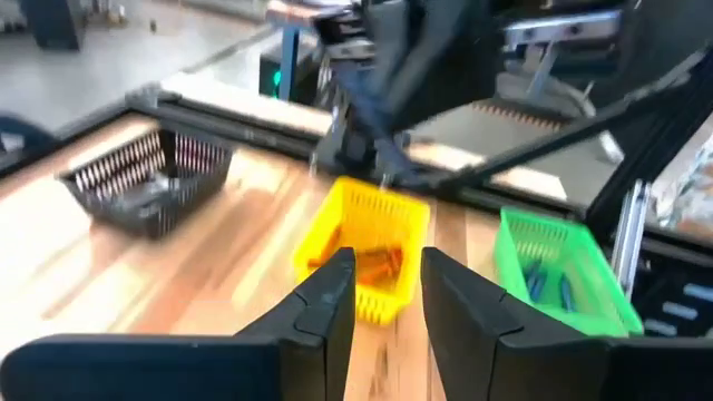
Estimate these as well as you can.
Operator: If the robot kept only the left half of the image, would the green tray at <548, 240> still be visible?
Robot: No
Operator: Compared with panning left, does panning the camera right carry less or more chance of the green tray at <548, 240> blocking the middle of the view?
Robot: More
